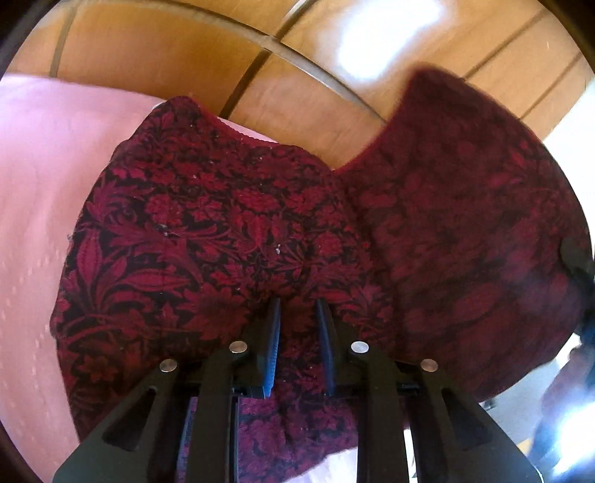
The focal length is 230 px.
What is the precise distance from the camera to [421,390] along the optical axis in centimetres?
6.3

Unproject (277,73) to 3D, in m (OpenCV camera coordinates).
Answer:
(-0.030, -0.292, 0.299)

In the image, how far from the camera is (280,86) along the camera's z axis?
1.054 feet

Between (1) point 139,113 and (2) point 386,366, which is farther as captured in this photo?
(1) point 139,113

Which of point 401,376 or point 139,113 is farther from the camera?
point 139,113

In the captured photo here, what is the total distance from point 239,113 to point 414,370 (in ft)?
1.400

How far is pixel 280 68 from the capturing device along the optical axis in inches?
11.48

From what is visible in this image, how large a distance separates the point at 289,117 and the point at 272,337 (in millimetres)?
406

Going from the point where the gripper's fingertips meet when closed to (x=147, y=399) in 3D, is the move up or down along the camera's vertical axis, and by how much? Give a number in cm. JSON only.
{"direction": "down", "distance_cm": 1.9}

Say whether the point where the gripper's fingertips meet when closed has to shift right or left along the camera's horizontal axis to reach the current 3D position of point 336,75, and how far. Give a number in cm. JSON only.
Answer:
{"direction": "right", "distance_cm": 7.3}

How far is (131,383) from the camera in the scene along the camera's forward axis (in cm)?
6.3

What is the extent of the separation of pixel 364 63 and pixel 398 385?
454 millimetres

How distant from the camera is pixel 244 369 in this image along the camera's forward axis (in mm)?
78

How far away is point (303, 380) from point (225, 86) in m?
0.407

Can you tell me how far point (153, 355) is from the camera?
0.224ft

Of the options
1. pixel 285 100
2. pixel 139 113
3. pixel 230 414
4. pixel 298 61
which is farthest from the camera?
pixel 285 100

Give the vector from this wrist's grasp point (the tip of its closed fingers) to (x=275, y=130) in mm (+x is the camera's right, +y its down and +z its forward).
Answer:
(-40, -265, 269)

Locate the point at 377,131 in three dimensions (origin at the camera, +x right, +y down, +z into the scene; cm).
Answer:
(18.2, -26.5, 44.5)

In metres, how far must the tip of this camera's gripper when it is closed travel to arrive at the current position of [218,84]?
0.368

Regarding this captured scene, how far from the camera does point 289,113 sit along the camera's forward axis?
0.373 m

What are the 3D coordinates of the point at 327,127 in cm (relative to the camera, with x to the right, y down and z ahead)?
(6.4, -24.9, 41.7)

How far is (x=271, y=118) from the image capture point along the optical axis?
1.231 ft

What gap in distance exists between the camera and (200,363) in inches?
3.10

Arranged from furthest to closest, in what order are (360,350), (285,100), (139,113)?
(285,100) > (139,113) > (360,350)

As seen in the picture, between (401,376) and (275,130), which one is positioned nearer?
(401,376)

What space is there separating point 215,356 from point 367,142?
1.712 ft

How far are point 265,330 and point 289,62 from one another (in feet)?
1.276
